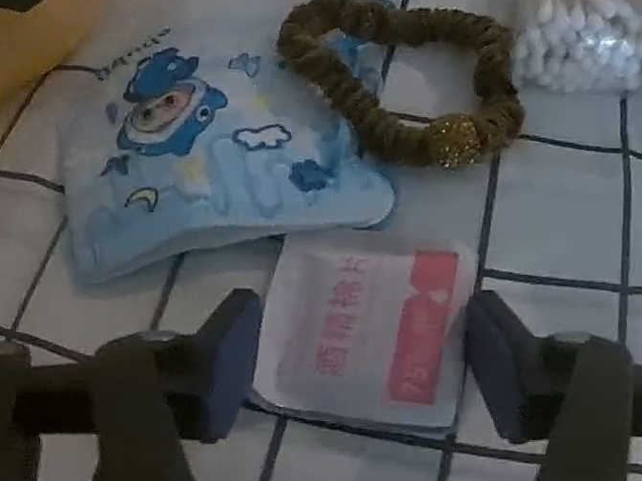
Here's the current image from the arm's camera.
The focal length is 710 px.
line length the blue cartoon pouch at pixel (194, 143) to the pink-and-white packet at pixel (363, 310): 0.07 metres
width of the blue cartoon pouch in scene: 0.08 metres
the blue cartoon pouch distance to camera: 0.19 metres
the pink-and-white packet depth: 0.17 metres
